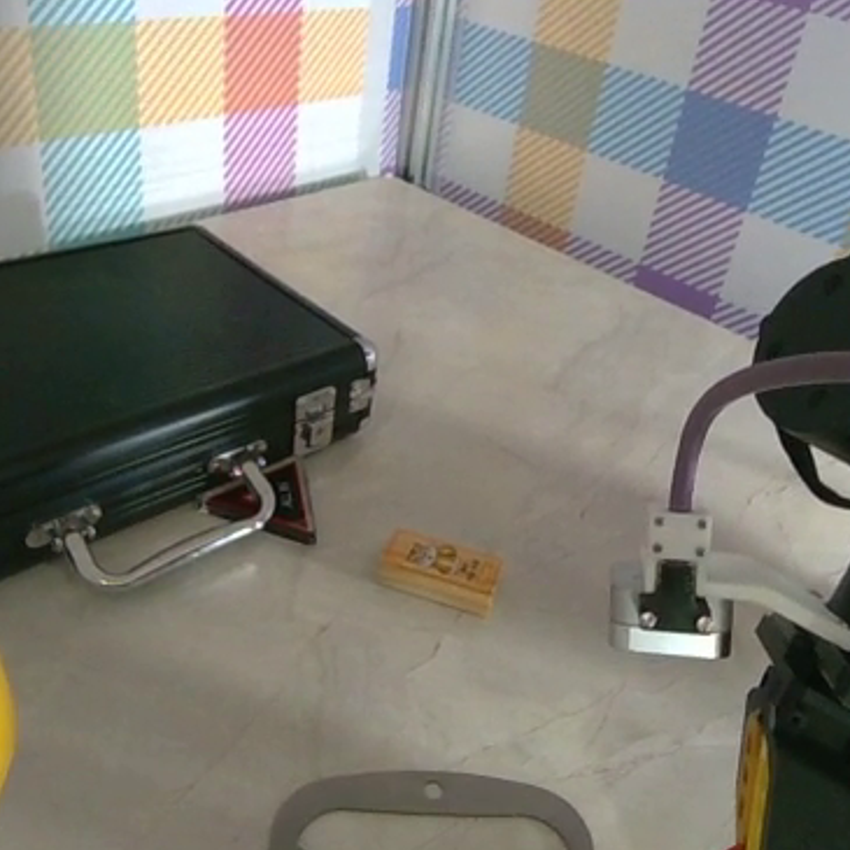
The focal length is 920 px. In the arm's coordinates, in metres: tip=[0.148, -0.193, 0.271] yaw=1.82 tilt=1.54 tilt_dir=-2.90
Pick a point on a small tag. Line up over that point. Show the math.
Small tag: at (292, 522)
Going straight down, the gripper lands: below the picture
Error right in the picture ~ -0.051 m
Error up in the picture ~ 0.317 m
Picture right, in the arm's axes = (cos(yaw), sin(yaw)) = (cos(1.82), sin(1.82)) = (-0.247, 0.969)
Picture up, in the arm's axes = (-sin(yaw), cos(yaw)) = (-0.969, -0.247)
Move = error right * picture right + error up * picture up = -0.051 * (-0.247, 0.969) + 0.317 * (-0.969, -0.247) = (-0.295, -0.128) m
Goal = tip + move = (0.148, -0.193) + (-0.295, -0.128) = (-0.147, -0.321) m
Distance to move = sqrt((-0.295)**2 + (-0.128)**2) = 0.322 m
Lined up already (within 0.02 m)? 0.322 >= 0.02, so no
